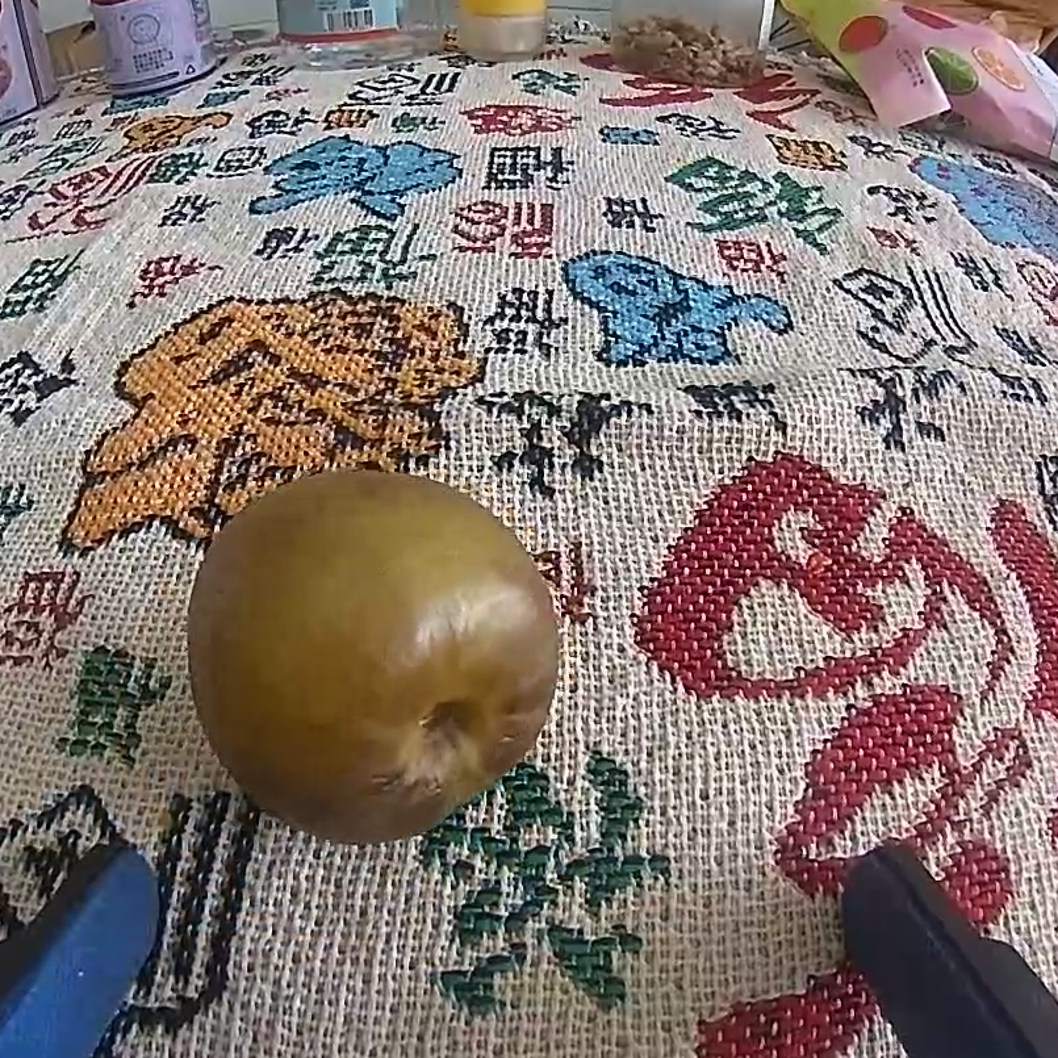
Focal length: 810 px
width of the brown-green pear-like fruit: 4.6 cm
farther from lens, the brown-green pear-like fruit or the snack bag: The snack bag
